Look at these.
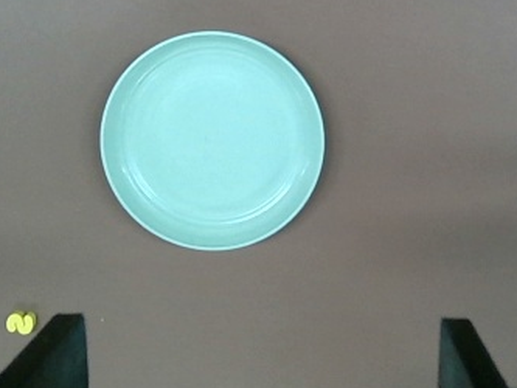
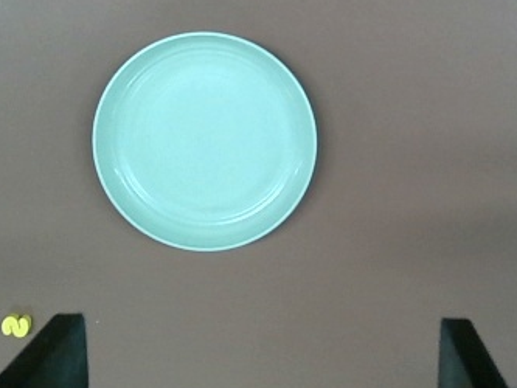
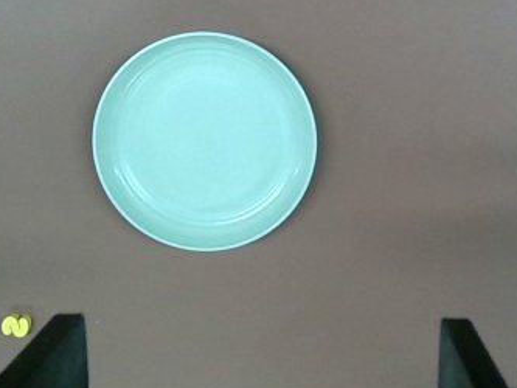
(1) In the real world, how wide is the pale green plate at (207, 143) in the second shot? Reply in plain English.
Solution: Something like 20.0cm.
